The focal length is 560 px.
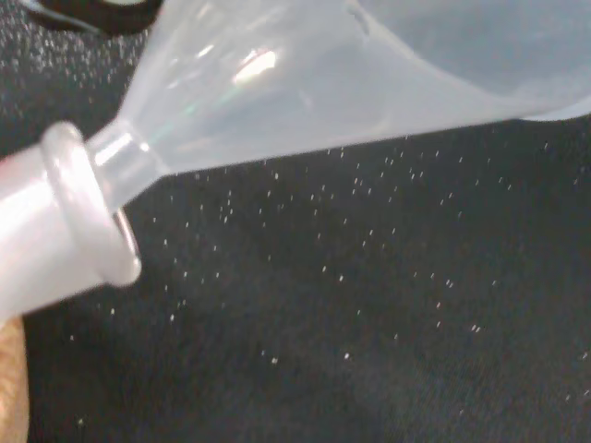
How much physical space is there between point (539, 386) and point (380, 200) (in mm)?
78

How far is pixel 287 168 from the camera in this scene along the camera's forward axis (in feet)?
0.652

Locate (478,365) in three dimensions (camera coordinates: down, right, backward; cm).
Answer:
(4.1, 5.1, -16.2)

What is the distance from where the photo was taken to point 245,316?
151 mm

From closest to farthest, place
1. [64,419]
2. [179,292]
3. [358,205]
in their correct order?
[64,419], [179,292], [358,205]

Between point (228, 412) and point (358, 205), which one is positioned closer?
point (228, 412)

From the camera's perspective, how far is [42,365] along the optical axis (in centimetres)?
12.7

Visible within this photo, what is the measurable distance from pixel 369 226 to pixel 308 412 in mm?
72

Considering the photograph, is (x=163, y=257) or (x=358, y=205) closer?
(x=163, y=257)

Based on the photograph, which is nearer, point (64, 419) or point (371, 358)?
point (64, 419)

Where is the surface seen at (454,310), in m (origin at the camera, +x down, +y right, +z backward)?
(0.027, 0.048, -0.174)

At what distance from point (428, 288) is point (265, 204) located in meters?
0.058

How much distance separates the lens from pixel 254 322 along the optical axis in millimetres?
151

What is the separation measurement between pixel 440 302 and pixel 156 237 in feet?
0.288

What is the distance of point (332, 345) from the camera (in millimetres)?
153

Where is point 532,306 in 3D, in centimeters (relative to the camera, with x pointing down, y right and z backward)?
(2.8, 7.6, -18.5)

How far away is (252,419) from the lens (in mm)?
132

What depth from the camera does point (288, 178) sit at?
0.195 m

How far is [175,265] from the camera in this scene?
0.514ft

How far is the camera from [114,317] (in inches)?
5.55

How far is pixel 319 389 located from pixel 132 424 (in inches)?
1.79

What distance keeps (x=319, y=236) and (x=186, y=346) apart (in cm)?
5.9

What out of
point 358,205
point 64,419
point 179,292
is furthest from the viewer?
point 358,205
